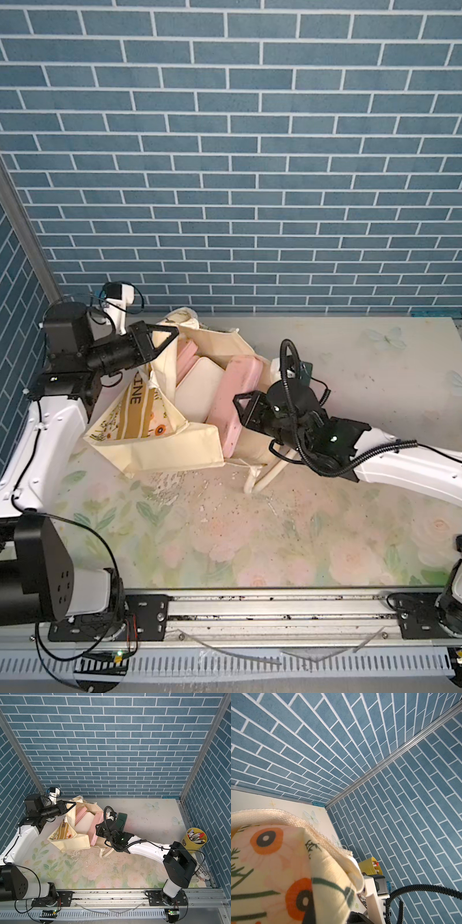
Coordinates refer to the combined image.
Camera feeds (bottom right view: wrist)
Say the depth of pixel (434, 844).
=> It's about 30.3 inches away.
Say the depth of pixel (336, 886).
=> It's about 2.6 inches away.
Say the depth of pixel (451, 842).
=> It's about 29.5 inches away.
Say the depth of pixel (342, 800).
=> It's about 37.7 inches away.
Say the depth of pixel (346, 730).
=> It's about 19.8 inches away.
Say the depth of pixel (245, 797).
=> It's about 15.9 inches away.
